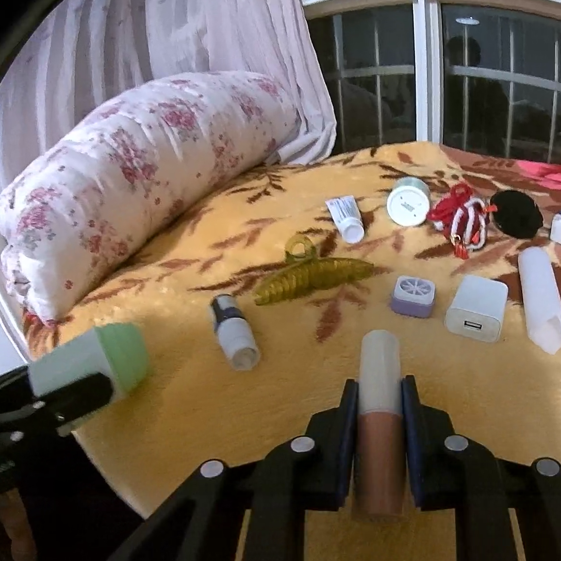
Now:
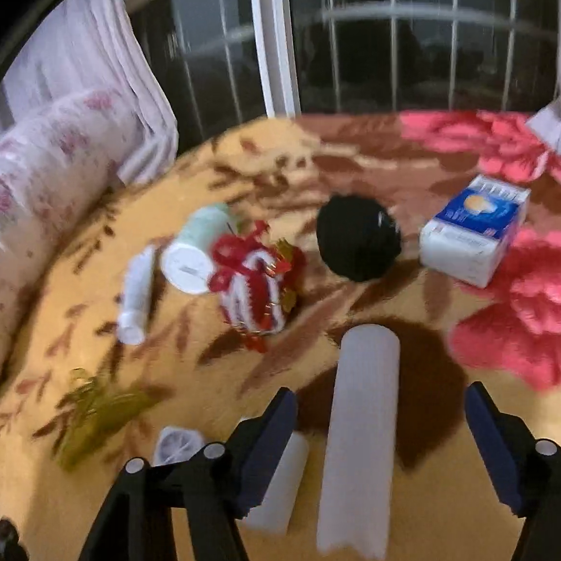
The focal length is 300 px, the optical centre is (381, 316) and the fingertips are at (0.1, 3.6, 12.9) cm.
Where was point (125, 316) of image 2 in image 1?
[349, 220]
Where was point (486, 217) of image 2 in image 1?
out of view
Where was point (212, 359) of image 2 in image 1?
[426, 257]
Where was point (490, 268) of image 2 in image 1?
out of view
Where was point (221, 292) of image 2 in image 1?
[435, 222]
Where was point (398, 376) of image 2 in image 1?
[554, 278]
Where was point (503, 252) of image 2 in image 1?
out of view
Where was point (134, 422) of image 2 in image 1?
[348, 284]
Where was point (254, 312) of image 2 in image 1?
[473, 228]
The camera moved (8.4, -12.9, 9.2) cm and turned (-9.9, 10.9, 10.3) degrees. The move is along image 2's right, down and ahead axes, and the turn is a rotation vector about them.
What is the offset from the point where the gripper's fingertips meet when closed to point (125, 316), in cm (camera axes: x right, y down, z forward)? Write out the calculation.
Match in image 1: (349, 220)
Lens distortion: noticeable, but triangulation still works here
Corrected for the turn = (349, 220) rotated by (9.9, -10.9, -10.3) degrees = (261, 167)
Shift in y = 167 - 316 = -149 px
Pixels from centre = 167 - 316 = -149 px
Depth = (focal length * move down - pixels from centre * move ahead) / shift = (300 * (-12.9) - (-149) * 9.2) / (-149) = (-3870 - (-1370.8)) / (-149) = -2499.2 / (-149) = 16.8 cm
Right of the camera: about -19.7 cm
Down from the camera: about 0.0 cm
From the fingertips = (right, down, depth) - fingertips = (-19.7, 0.0, 16.8) - (0.1, 3.6, 12.9) = (-19.8, -3.6, 3.9) cm
Would closing now pinch that exact spot? no
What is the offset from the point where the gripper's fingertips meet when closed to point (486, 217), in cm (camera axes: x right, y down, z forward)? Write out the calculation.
Match in image 1: out of view, so can't triangulate
Depth: about 19.4 cm
Right of the camera: about 7.5 cm
Down from the camera: about -7.0 cm
From the fingertips = (right, down, depth) - fingertips = (7.5, -7.0, 19.4) - (0.1, 3.6, 12.9) = (7.4, -10.6, 6.5) cm
Would closing now pinch that exact spot? no
